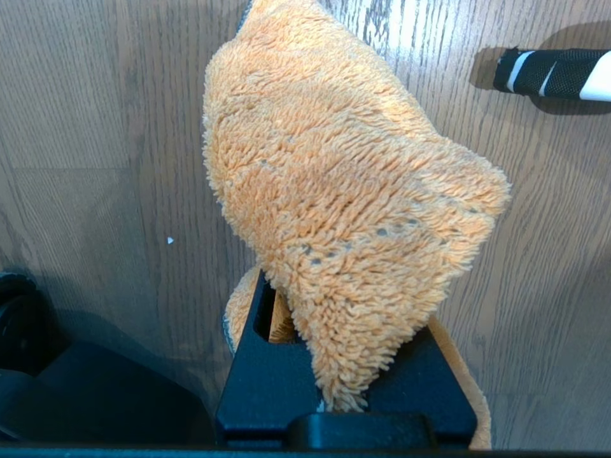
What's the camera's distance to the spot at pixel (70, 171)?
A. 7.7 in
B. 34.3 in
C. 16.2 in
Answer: C.
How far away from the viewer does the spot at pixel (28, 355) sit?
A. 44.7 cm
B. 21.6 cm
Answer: A.
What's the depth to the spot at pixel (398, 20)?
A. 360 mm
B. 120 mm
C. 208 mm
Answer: A.
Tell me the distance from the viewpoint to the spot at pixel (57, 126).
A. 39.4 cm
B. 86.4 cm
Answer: A.
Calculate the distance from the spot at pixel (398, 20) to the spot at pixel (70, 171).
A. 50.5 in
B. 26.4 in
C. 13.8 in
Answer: C.
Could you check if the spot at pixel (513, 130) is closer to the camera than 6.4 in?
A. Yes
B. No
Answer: B.
